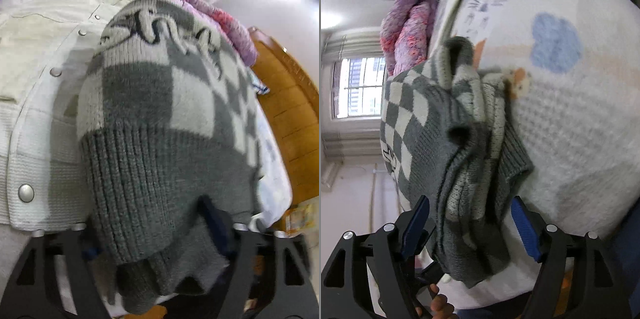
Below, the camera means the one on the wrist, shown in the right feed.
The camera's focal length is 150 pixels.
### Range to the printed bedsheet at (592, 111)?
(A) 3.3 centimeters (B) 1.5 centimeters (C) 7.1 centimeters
C

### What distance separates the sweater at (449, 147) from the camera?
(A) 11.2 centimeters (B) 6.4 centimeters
A

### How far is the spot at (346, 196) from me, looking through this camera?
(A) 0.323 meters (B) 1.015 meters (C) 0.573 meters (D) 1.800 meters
D

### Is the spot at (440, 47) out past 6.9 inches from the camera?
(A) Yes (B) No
B

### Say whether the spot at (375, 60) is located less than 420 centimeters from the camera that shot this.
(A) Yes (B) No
A

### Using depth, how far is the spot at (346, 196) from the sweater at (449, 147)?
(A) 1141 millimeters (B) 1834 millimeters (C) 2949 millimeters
C

